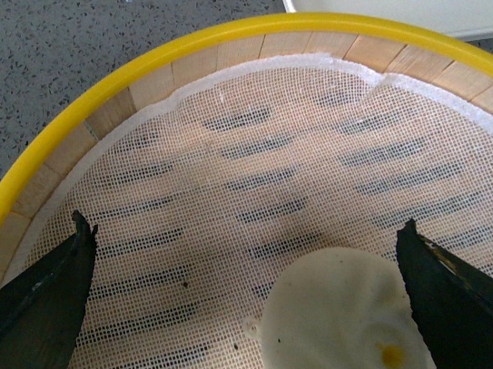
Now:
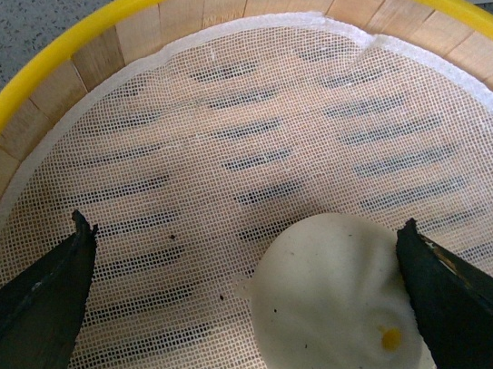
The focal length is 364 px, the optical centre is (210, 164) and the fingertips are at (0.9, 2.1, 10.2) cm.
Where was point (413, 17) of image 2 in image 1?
[432, 66]
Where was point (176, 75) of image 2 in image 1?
[186, 118]
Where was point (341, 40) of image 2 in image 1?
[350, 78]
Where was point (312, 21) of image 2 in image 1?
[321, 61]
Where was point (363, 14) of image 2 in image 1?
[380, 62]
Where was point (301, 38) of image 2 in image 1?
[310, 77]
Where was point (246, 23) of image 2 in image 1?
[254, 65]
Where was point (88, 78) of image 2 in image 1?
[101, 133]
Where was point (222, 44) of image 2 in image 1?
[231, 86]
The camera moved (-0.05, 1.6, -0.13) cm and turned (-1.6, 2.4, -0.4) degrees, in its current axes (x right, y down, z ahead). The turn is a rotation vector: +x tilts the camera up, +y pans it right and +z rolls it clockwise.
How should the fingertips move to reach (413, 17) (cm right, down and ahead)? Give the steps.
In image 1: (432, 66)
Lens distortion: small
With the camera's turn undone = (432, 66) rotated by (1.6, -2.4, 0.4) degrees = (414, 59)
Disparity in y = 59 - 17 = 42 px
Pixels from centre = 59 - 164 = -105 px
Depth = (focal length * move down - pixels from centre * move ahead) / disparity = (364 * 1.6 - (-105) * (-0.13)) / 42 = (582.4 - 13.65) / 42 = 568.75 / 42 = 13.5 cm
Right of the camera = (x - centre x) * depth / focal length = (413 - 210) * 13.5 / 364 = 7.5 cm
Down from the camera = (y - centre y) * depth / focal length = (17 - 164) * 13.5 / 364 = -5.5 cm
Offset = (right, down, depth) - fingertips = (7.5, -5.5, 13.5) - (0.9, 2.1, 10.2) = (6.6, -7.6, 3.3) cm
Is that point where the fingertips would close? no
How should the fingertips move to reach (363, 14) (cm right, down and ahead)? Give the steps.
In image 1: (380, 62)
Lens distortion: small
With the camera's turn undone = (380, 62) rotated by (1.6, -2.4, 0.4) degrees = (364, 54)
Disparity in y = 54 - 14 = 40 px
Pixels from centre = 54 - 164 = -110 px
Depth = (focal length * move down - pixels from centre * move ahead) / disparity = (364 * 1.6 - (-110) * (-0.13)) / 40 = (582.4 - 14.3) / 40 = 568.1 / 40 = 14.2 cm
Right of the camera = (x - centre x) * depth / focal length = (363 - 210) * 14.2 / 364 = 6.0 cm
Down from the camera = (y - centre y) * depth / focal length = (14 - 164) * 14.2 / 364 = -5.9 cm
Offset = (right, down, depth) - fingertips = (6.0, -5.9, 14.2) - (0.9, 2.1, 10.2) = (5.1, -8.0, 4.0) cm
Is that point where the fingertips would close? no
